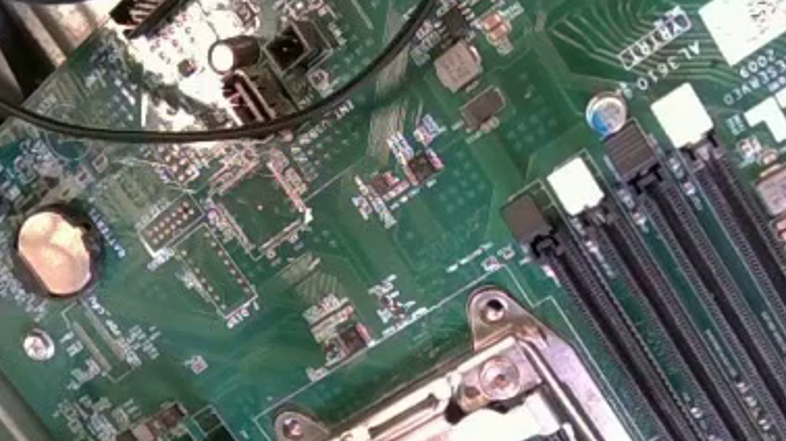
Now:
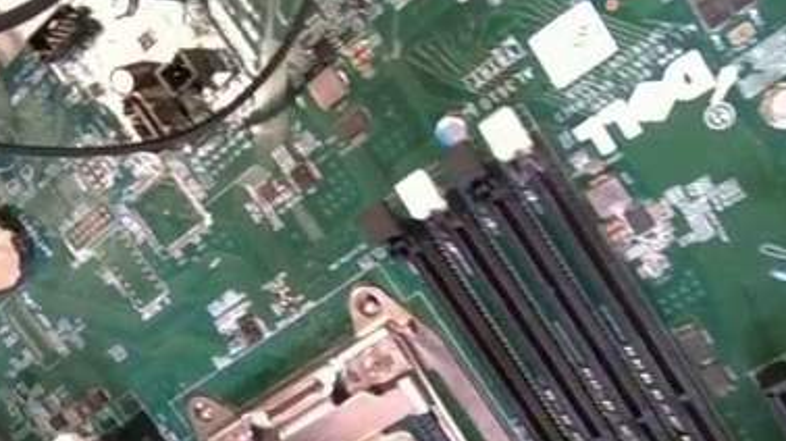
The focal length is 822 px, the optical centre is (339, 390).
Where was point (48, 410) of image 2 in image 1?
[115, 426]
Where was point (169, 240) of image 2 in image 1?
[262, 238]
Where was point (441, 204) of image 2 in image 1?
[597, 198]
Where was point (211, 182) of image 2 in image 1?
[313, 173]
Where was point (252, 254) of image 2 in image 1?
[357, 255]
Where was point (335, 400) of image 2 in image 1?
[450, 417]
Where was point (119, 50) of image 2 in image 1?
[214, 24]
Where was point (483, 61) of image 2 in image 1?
[642, 34]
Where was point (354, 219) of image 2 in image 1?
[480, 215]
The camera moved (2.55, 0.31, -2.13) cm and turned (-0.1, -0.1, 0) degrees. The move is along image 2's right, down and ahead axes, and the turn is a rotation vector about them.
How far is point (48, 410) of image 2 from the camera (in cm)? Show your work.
Same point in image 1: (115, 426)
Lens distortion: small
Without the rotation = (115, 426) rotated by (0.1, 0.1, 0) degrees = (117, 425)
Parallax in x = 117 - 48 = 69 px
Pixels from centre = 117 - 339 = -222 px
Depth = (focal length * move right - pixels from centre * move ahead) / parallax = (822 * 2.55 - (-222) * (-2.13)) / 69 = (2096.1 - 472.86) / 69 = 1623.24 / 69 = 23.5 cm
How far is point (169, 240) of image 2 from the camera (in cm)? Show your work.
Same point in image 1: (262, 238)
Lens distortion: small
Without the rotation = (262, 238) rotated by (0.1, 0.1, 0) degrees = (263, 237)
Parallax in x = 263 - 169 = 94 px
Pixels from centre = 263 - 339 = -76 px
Depth = (focal length * move right - pixels from centre * move ahead) / parallax = (822 * 2.55 - (-76) * (-2.13)) / 94 = (2096.1 - 161.88) / 94 = 1934.22 / 94 = 20.6 cm
